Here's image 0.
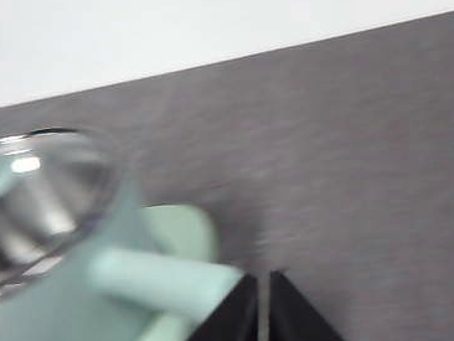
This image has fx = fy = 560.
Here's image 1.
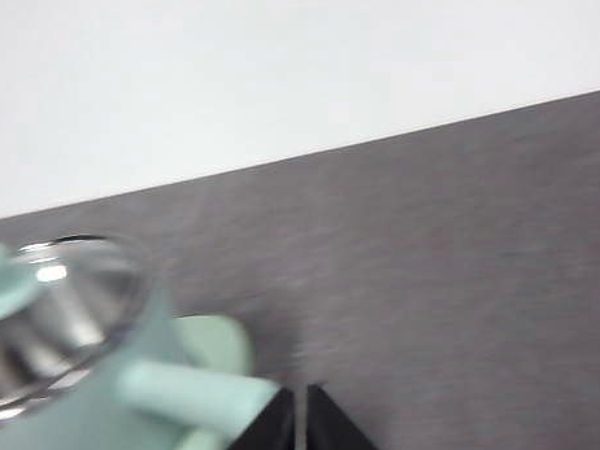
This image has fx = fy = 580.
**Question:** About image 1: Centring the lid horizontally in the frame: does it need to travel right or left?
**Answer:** right

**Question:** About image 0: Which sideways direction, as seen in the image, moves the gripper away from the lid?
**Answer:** right

